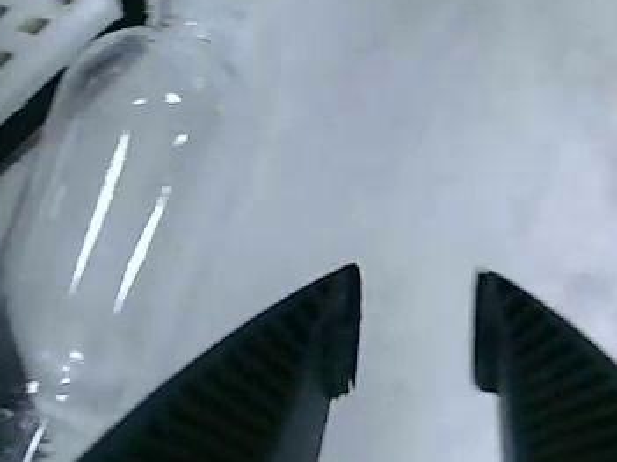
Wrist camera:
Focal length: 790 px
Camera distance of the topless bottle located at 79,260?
Maybe 8.2 in.
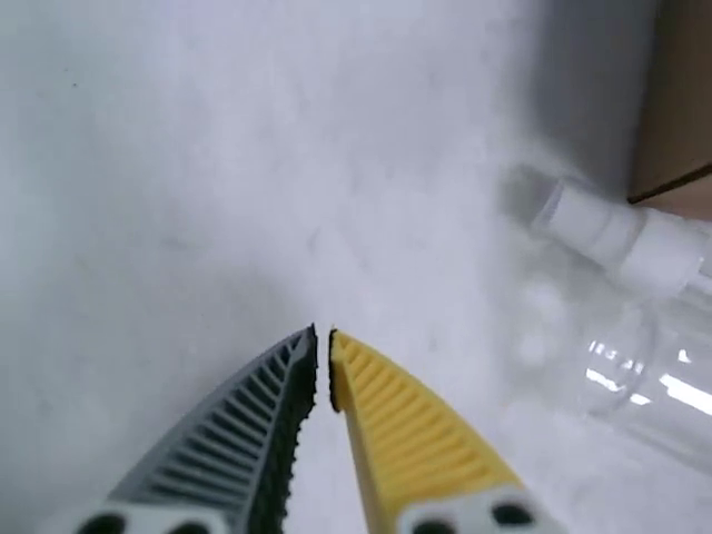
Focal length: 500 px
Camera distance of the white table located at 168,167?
Maybe 6.4 in.
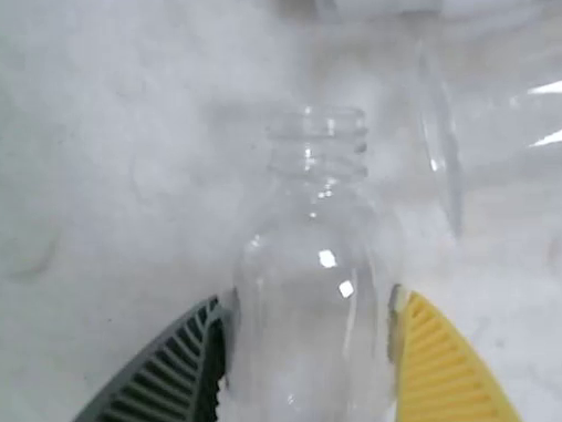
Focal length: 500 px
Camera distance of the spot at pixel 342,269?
Maybe 5.3 in.
